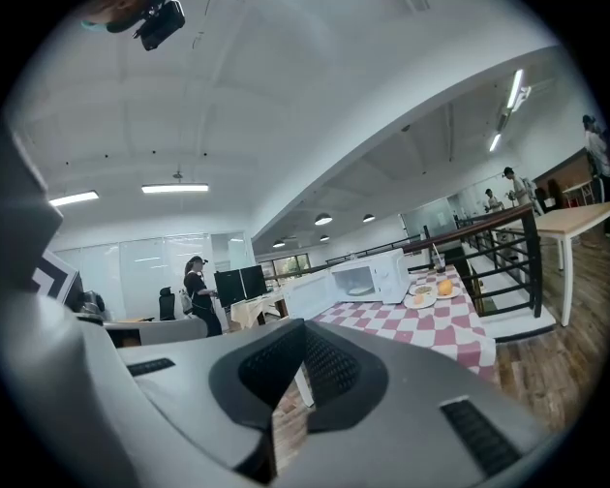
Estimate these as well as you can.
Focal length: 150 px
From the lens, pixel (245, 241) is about 3.63 m away.
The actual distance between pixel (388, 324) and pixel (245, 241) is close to 3.68 m.
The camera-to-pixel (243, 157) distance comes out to 2.44 m.
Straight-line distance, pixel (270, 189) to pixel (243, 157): 0.83 m.
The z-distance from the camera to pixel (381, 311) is 0.61 m.
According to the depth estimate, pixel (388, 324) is 0.48 m from the camera.
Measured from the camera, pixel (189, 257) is 2.81 m away.
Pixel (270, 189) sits 2.72 m from the camera.
